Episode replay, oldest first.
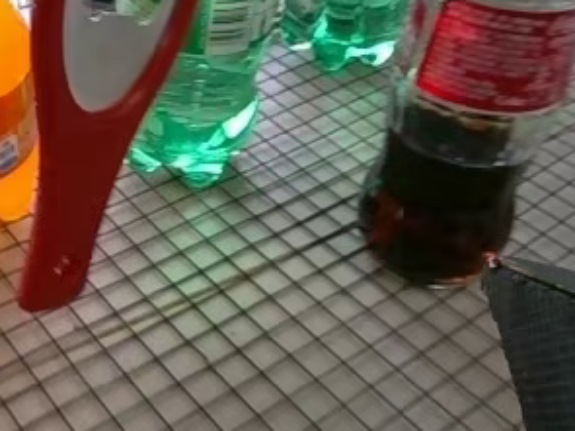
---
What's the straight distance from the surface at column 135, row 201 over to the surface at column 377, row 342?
Around 111 mm.
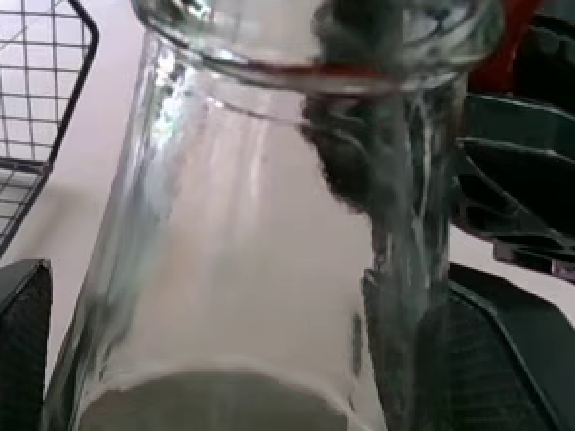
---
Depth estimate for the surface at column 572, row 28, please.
Around 139 mm.
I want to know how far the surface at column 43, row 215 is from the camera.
Around 314 mm.
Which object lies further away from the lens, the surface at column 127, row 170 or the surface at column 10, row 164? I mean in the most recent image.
The surface at column 10, row 164.
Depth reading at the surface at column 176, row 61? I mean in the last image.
Around 73 mm.
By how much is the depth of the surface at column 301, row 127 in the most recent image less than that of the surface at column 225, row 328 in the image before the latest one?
199 mm.
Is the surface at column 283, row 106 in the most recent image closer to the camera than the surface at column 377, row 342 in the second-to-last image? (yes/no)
Yes.
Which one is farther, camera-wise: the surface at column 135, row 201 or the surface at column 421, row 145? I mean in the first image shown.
The surface at column 135, row 201.
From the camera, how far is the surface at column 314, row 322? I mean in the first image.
Around 279 mm.
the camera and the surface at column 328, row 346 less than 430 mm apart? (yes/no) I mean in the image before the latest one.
Yes.
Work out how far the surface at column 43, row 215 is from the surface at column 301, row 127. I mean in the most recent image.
Around 263 mm.
